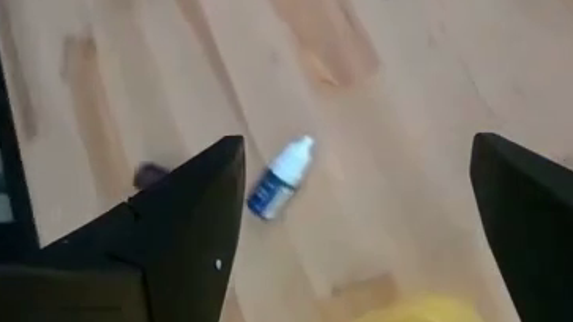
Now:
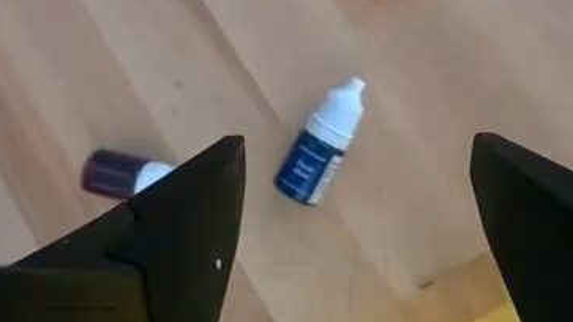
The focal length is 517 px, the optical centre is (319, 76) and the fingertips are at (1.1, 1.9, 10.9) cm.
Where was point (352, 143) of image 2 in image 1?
[300, 180]
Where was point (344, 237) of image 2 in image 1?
[289, 248]
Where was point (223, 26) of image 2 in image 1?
[237, 90]
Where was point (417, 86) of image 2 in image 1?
[351, 147]
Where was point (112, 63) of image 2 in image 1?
[166, 105]
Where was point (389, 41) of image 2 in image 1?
[338, 115]
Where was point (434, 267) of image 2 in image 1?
[344, 279]
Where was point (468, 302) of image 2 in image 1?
[364, 307]
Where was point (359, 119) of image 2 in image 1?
[306, 165]
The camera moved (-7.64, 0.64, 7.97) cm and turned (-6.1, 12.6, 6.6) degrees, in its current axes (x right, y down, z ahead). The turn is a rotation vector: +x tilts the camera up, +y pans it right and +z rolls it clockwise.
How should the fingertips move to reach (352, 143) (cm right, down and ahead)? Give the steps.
Same point in image 1: (300, 180)
Lens distortion: small
With the camera's turn undone = (300, 180) rotated by (6.1, -12.6, -6.6) degrees = (194, 134)
Disparity in x = 194 - 352 = -158 px
Pixels from centre = 194 - 319 = -125 px
Depth = (focal length * move right - pixels from centre * move ahead) / disparity = (517 * (-7.64) - (-125) * 7.97) / (-158) = (-3949.88 - (-996.25)) / (-158) = -2953.63 / (-158) = 18.7 cm
Right of the camera = (x - centre x) * depth / focal length = (352 - 319) * 18.7 / 517 = 1.2 cm
Down from the camera = (y - centre y) * depth / focal length = (143 - 76) * 18.7 / 517 = 2.4 cm
From the fingertips = (right, down, depth) - fingertips = (1.2, 2.4, 18.7) - (1.1, 1.9, 10.9) = (0.1, 0.5, 7.8) cm
Would the fingertips close on that exact spot? no
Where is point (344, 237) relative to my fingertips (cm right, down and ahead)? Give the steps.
Same point in image 1: (289, 248)
Lens distortion: small
With the camera's turn undone = (289, 248) rotated by (6.1, -12.6, -6.6) degrees = (192, 202)
Disparity in x = 192 - 344 = -152 px
Pixels from centre = 192 - 319 = -127 px
Depth = (focal length * move right - pixels from centre * move ahead) / disparity = (517 * (-7.64) - (-127) * 7.97) / (-152) = (-3949.88 - (-1012.19)) / (-152) = -2937.69 / (-152) = 19.3 cm
Right of the camera = (x - centre x) * depth / focal length = (344 - 319) * 19.3 / 517 = 0.9 cm
Down from the camera = (y - centre y) * depth / focal length = (237 - 76) * 19.3 / 517 = 6.0 cm
From the fingertips = (right, down, depth) - fingertips = (0.9, 6.0, 19.3) - (1.1, 1.9, 10.9) = (-0.2, 4.1, 8.4) cm
Would the fingertips close on that exact spot? no
